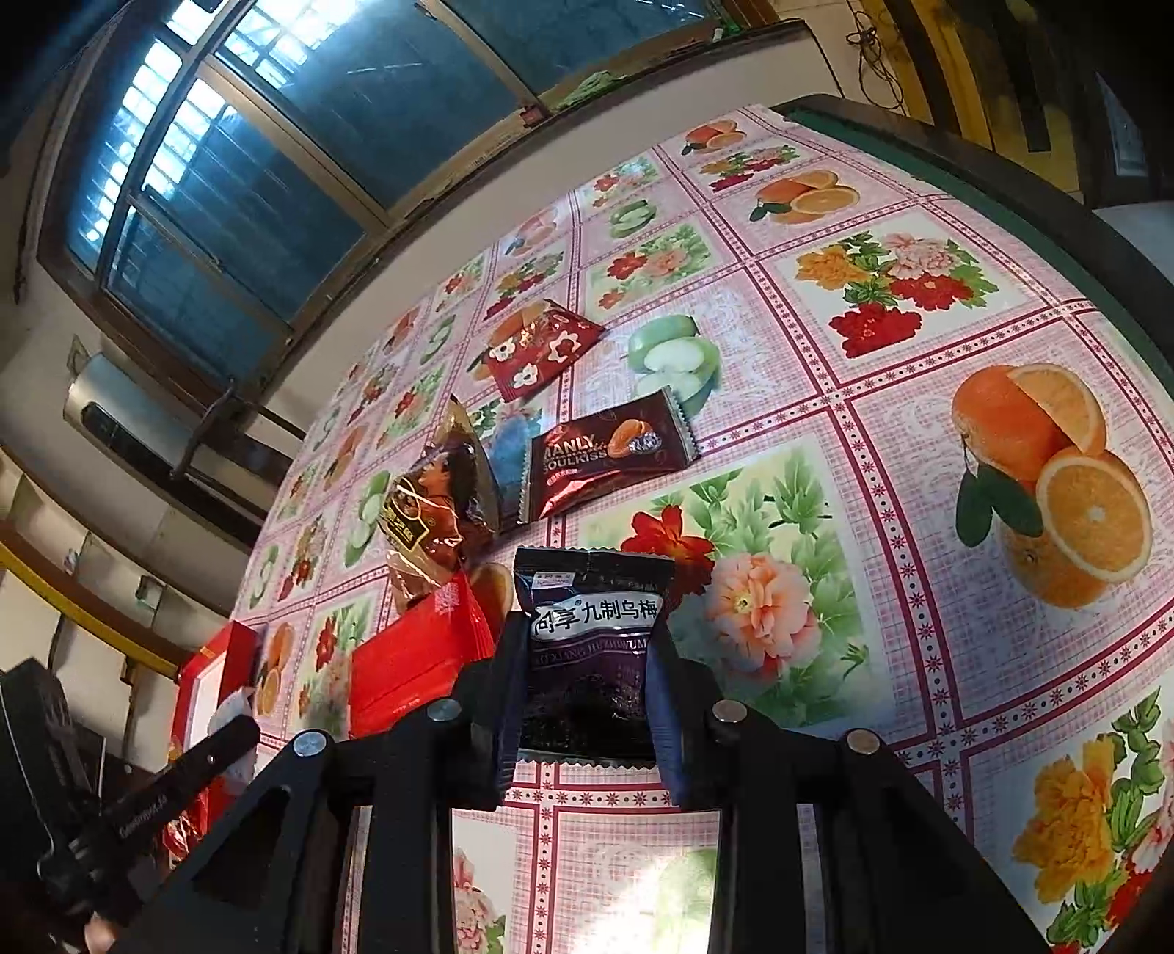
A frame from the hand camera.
The red packet @ (x=548, y=339) appears at a camera distance of 256 mm.
The maximum extent of the dark packet @ (x=593, y=455) is roughly 74 mm.
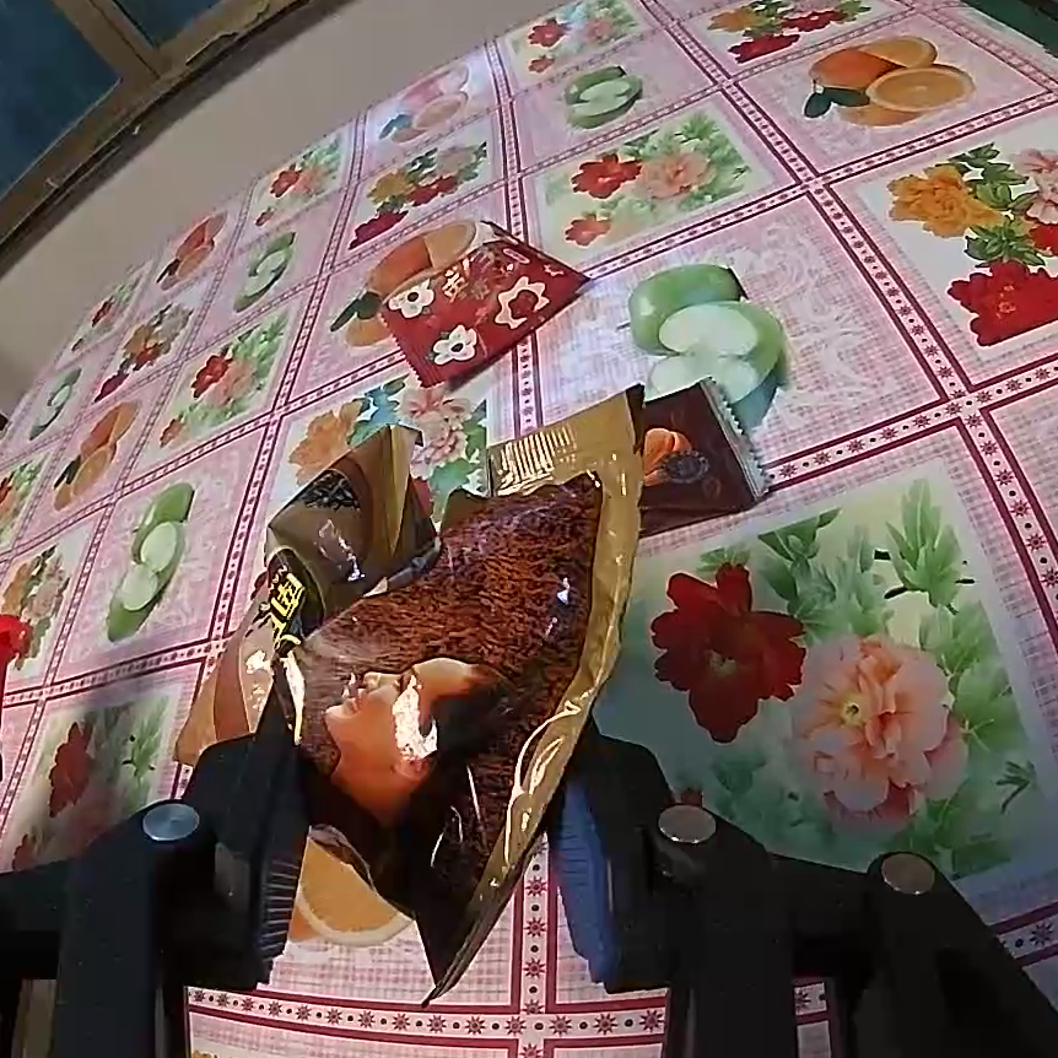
The flowered packet @ (x=467, y=312) appears at a camera distance of 278 mm.
The maximum extent of the flowered packet @ (x=467, y=312) is roughly 66 mm.
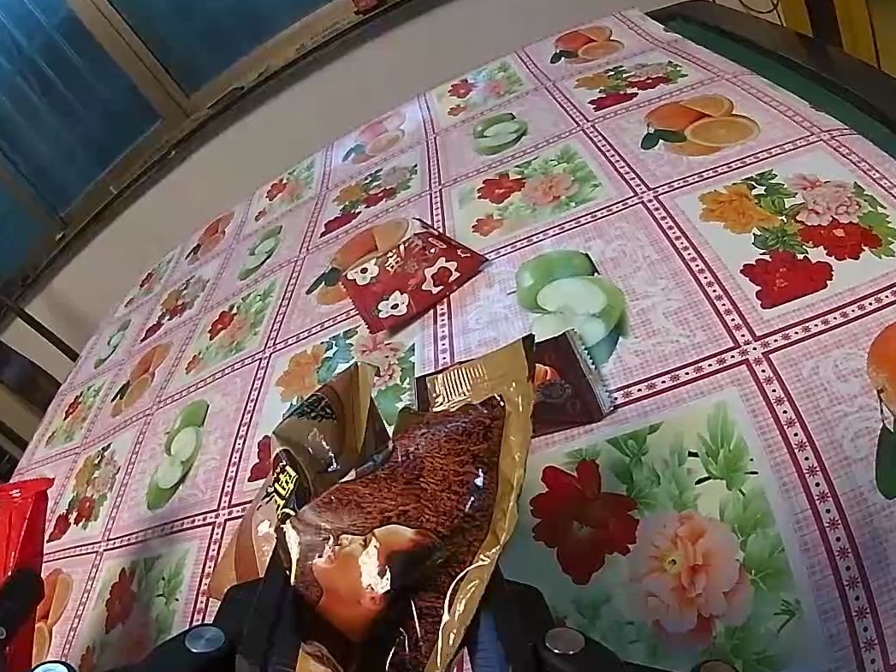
The red flowered packet @ (x=392, y=288) appears at a camera distance of 280 mm.
The maximum extent of the red flowered packet @ (x=392, y=288) is roughly 65 mm.
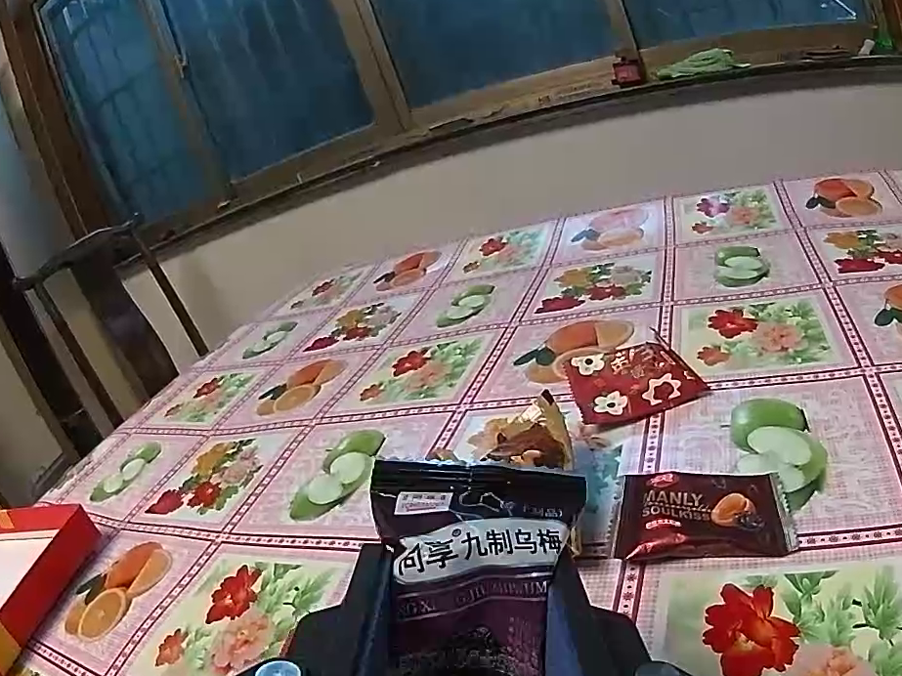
The red packet @ (x=622, y=385) appears at a camera distance of 320 mm.
The maximum extent of the red packet @ (x=622, y=385) is roughly 68 mm.
